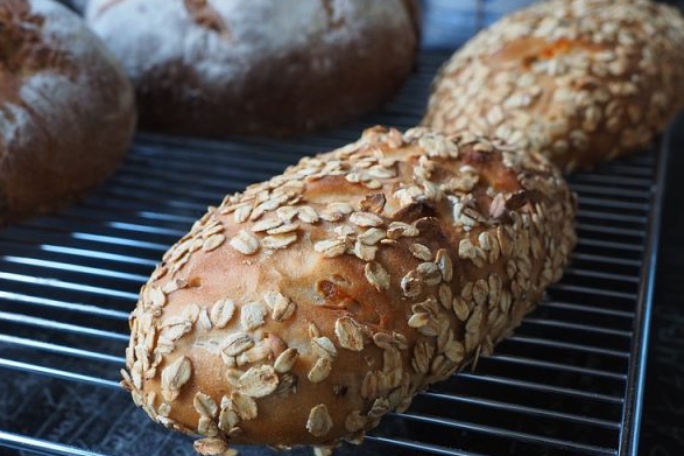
How far back from the lens is the oat-covered bread loaf at (346,289) (mm)? A rough figure will do. Return JSON. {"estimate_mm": 430}
